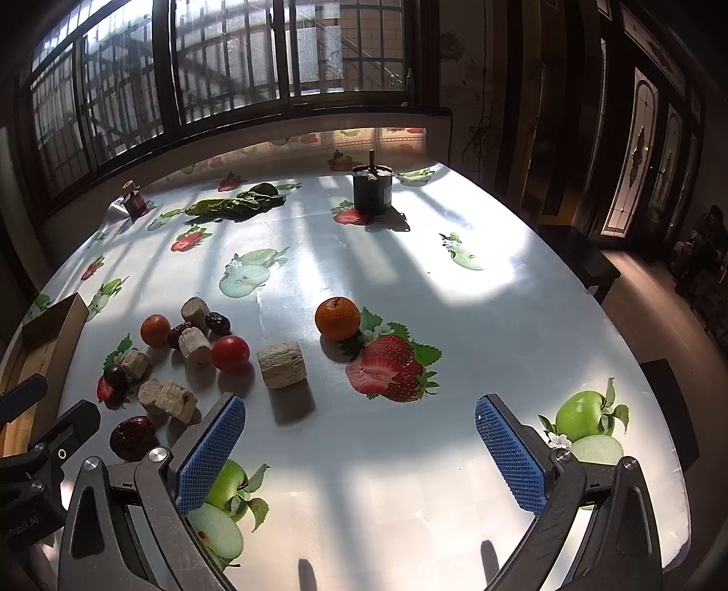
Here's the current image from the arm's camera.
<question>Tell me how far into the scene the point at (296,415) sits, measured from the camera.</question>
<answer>Roughly 174 mm</answer>
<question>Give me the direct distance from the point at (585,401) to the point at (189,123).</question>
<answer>Roughly 1617 mm</answer>
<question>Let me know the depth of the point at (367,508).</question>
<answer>Roughly 129 mm</answer>
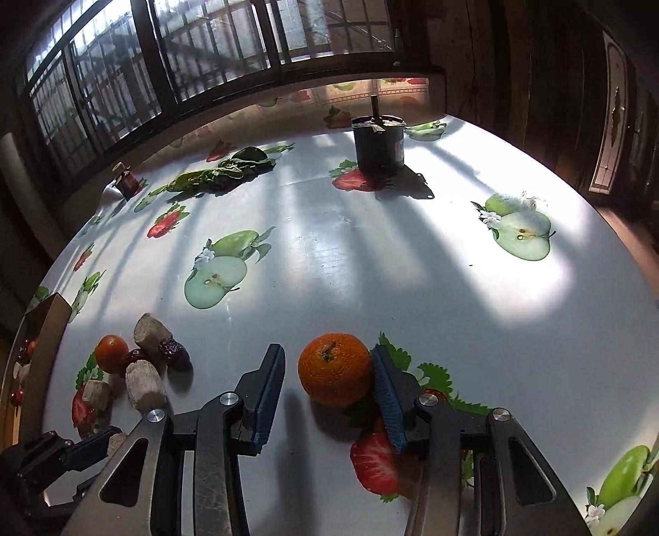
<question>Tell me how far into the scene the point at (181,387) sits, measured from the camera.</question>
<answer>Roughly 131 mm</answer>
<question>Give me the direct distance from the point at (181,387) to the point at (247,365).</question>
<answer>Roughly 50 mm</answer>
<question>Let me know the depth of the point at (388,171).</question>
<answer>Roughly 249 mm</answer>
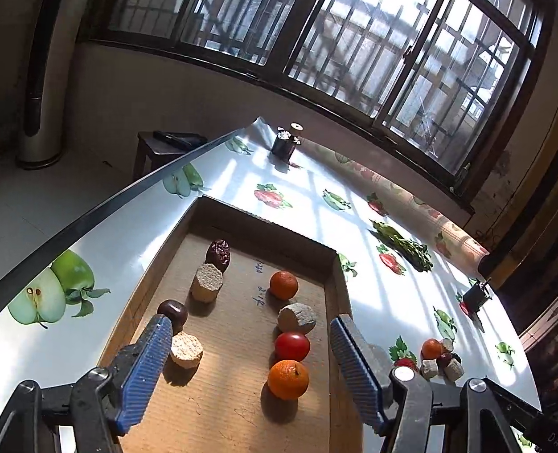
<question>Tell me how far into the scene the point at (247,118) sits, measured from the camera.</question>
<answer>Roughly 1274 mm</answer>
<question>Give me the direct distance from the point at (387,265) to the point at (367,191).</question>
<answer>Roughly 309 mm</answer>
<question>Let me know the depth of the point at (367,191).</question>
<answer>Roughly 734 mm</answer>
